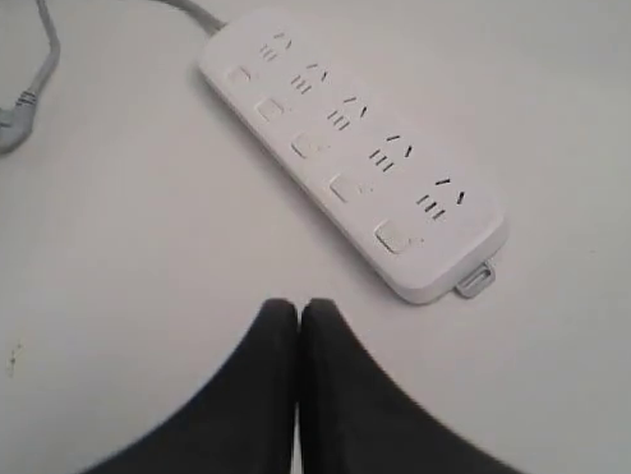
- depth of the strip at (349,151): 35 centimeters
- depth of the spot at pixel (487,130): 37 centimeters
- depth of the spot at pixel (500,197): 35 centimeters
- depth of the spot at pixel (496,46): 39 centimeters
- depth of the spot at pixel (488,60): 39 centimeters
- depth of the spot at pixel (457,170): 33 centimeters
- sensor-to-spot at pixel (265,224) distance: 38 centimeters
- the spot at pixel (10,97) distance from viewpoint: 50 centimeters
